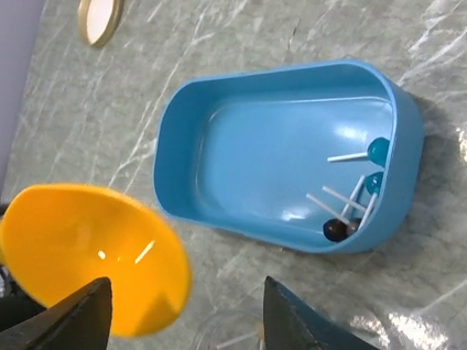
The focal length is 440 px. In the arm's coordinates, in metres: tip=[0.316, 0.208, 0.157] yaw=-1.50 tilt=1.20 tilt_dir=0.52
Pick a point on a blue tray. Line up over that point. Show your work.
Blue tray: pixel (248, 140)
Going straight down, the gripper lands at: (384, 287)
Error right in the picture ≈ -0.094 m
Error up in the picture ≈ 0.107 m
Picture right, in the arm's axes = (cos(yaw), sin(yaw)) = (cos(-1.50), sin(-1.50)) = (0.071, -0.997)
Picture up, in the arm's axes = (-sin(yaw), cos(yaw)) = (0.997, 0.071)
Move = error right * picture right + error up * picture up = -0.094 * (0.071, -0.997) + 0.107 * (0.997, 0.071) = (0.100, 0.101) m
New position = tip + move = (0.316, 0.208) + (0.100, 0.101) = (0.416, 0.309) m
Distance to move = sqrt(0.100^2 + 0.101^2) = 0.142 m
Lined up to begin with (within 0.02 m)? 0.142 >= 0.02, so no
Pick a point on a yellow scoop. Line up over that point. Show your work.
Yellow scoop: pixel (64, 236)
Going straight down, the gripper lands at: (384, 287)
Error right in the picture ≈ -0.082 m
Error up in the picture ≈ 0.024 m
Picture right, in the arm's axes = (cos(yaw), sin(yaw)) = (cos(-1.50), sin(-1.50)) = (0.071, -0.997)
Picture up, in the arm's axes = (-sin(yaw), cos(yaw)) = (0.997, 0.071)
Move = error right * picture right + error up * picture up = -0.082 * (0.071, -0.997) + 0.024 * (0.997, 0.071) = (0.018, 0.083) m
New position = tip + move = (0.316, 0.208) + (0.018, 0.083) = (0.334, 0.291) m
Distance to move = sqrt(0.018^2 + 0.083^2) = 0.085 m
Lined up to begin with (within 0.02 m)? 0.085 >= 0.02, so no
